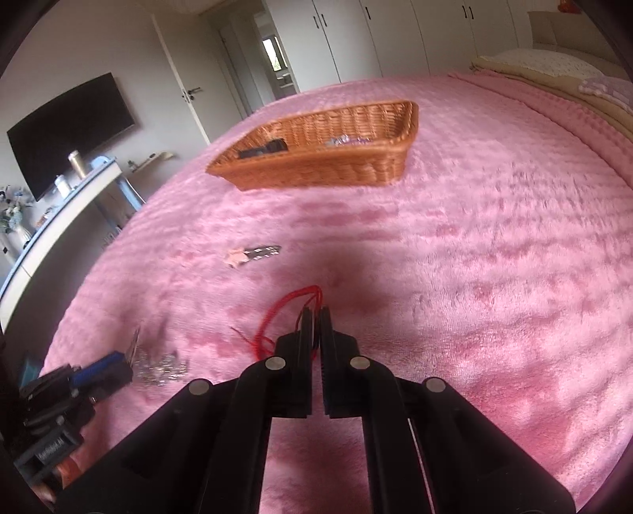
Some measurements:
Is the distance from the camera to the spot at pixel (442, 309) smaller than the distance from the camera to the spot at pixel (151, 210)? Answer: yes
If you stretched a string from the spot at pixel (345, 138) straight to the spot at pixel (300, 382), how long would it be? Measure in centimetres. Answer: 30.4 centimetres
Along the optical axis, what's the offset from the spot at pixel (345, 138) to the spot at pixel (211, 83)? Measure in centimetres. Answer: 168.8 centimetres
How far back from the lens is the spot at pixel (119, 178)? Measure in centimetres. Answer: 91.4 centimetres
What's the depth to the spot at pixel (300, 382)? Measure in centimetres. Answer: 7.4 centimetres
